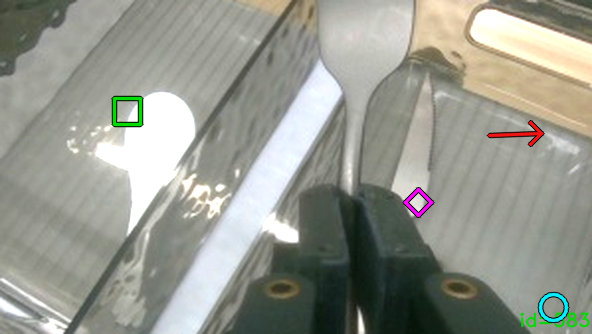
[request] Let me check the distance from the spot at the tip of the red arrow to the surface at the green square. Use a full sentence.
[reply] From the spot at the tip of the red arrow to the surface at the green square it is 267 millimetres.
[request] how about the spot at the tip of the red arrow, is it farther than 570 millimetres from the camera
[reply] no
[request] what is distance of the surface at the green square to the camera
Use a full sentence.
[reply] The surface at the green square has a depth from the camera of 292 millimetres.
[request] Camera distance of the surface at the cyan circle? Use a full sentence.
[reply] The range from the camera to the surface at the cyan circle is 223 millimetres.
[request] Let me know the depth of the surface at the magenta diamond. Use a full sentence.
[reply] From the viewpoint of this photo, the surface at the magenta diamond is 249 millimetres away.
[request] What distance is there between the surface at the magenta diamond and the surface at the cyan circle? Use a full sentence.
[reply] Measured in 3D, the distance from the surface at the magenta diamond to the surface at the cyan circle is 90 millimetres.
